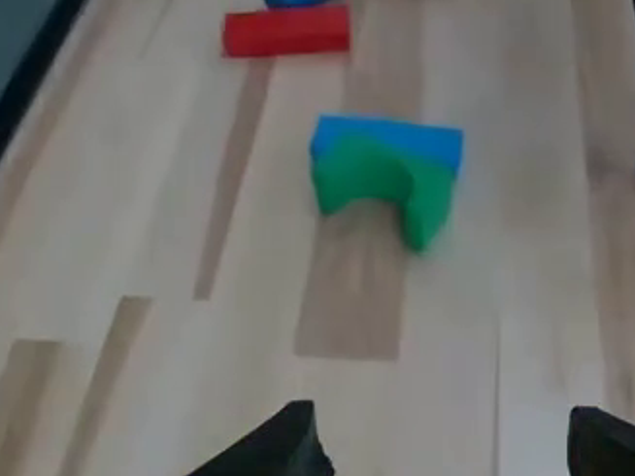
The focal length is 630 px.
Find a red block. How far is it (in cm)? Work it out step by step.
Pixel: (292, 30)
Endpoints: (225, 35), (349, 26)
Apparent size = √((349 - 225)² + (35 - 26)²) = 124 px
Actual size ≈ 7.4 cm
Depth = focal length × actual size / apparent size = 630 × 7.4 / 124 = 37.6 cm
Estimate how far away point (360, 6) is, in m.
0.40
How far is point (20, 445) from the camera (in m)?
0.26
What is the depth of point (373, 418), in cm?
26.0
